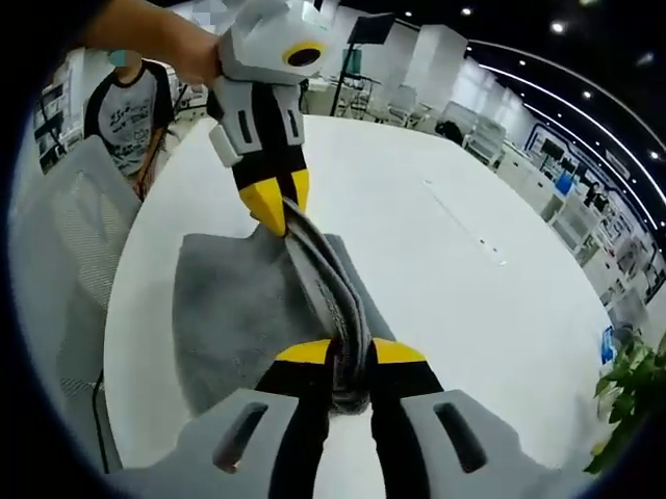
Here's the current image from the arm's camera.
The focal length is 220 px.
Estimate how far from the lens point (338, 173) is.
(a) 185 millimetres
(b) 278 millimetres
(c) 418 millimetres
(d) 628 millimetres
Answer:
c
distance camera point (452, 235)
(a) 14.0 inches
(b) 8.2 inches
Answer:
a
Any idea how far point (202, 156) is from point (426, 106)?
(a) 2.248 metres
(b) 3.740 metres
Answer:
b
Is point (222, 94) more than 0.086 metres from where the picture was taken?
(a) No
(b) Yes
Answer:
b
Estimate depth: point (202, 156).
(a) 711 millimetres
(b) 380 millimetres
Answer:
b
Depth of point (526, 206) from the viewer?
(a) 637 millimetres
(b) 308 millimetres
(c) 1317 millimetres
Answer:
a
